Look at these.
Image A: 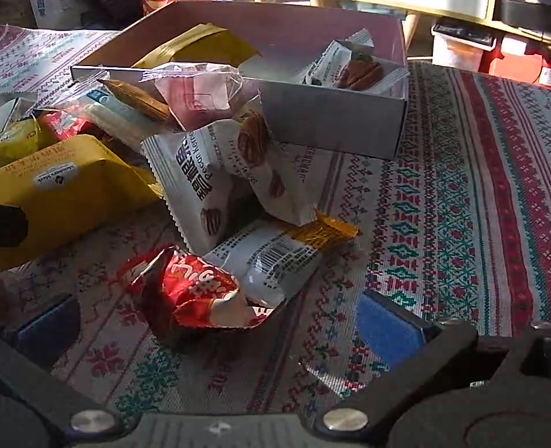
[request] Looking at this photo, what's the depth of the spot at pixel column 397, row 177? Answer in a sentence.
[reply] Its depth is about 0.265 m.
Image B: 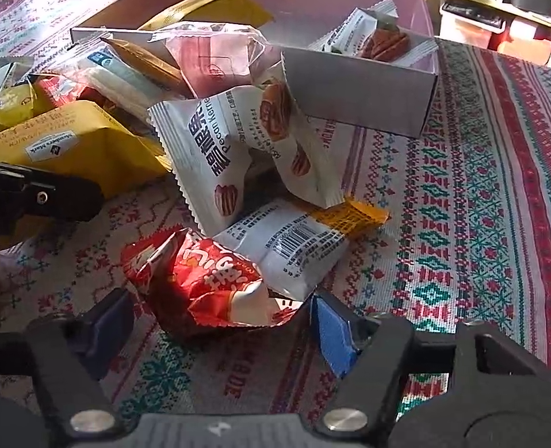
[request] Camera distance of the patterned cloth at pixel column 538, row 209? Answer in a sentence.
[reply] I'd estimate 0.217 m.
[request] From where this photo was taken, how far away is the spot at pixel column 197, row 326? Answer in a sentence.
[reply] The depth is 0.125 m.
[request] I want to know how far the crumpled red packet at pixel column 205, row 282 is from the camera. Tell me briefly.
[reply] 0.127 m from the camera.
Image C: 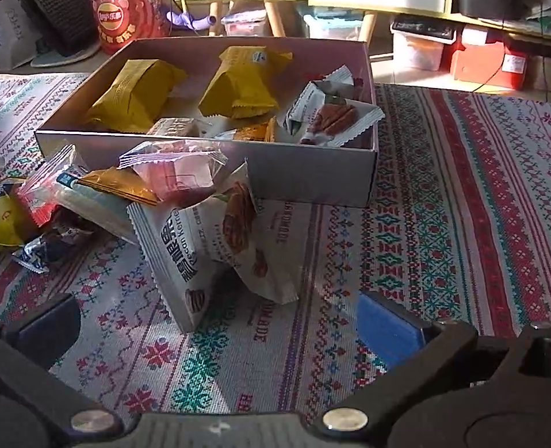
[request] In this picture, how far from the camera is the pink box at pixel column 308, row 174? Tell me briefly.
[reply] Estimated at 0.269 m.
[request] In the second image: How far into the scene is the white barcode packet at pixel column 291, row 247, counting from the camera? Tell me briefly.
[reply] Depth: 0.169 m.
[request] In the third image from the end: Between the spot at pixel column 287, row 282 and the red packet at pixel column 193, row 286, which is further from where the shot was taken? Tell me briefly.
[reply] Farther: the spot at pixel column 287, row 282
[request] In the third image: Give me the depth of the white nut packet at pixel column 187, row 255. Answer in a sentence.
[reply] It's about 0.195 m away.
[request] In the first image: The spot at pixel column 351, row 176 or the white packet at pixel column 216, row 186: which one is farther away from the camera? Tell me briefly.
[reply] Farther: the spot at pixel column 351, row 176
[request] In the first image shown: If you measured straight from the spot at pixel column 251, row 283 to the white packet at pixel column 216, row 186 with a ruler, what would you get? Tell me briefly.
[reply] Looks like 0.048 m.
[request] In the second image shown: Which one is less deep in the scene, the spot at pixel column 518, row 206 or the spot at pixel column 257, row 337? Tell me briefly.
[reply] The spot at pixel column 257, row 337, it seems.
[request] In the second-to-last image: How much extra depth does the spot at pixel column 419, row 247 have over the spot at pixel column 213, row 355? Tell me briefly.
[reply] Roughly 0.042 m farther from the camera.
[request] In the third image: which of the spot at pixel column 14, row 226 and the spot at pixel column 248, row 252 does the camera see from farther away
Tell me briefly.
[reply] The spot at pixel column 14, row 226.
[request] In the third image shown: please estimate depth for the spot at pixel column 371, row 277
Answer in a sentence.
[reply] It's 0.241 m away.
